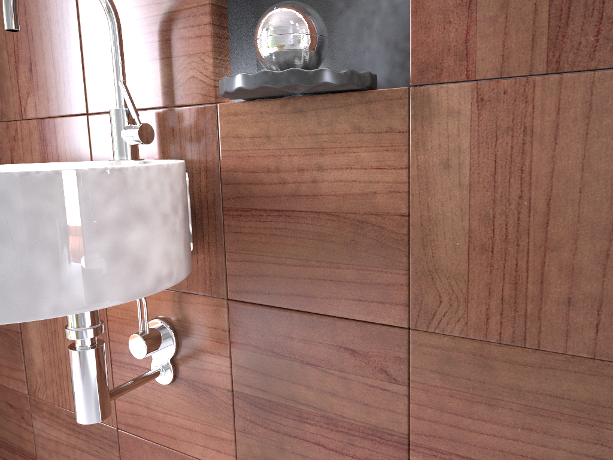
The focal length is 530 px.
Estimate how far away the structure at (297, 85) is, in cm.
75.2
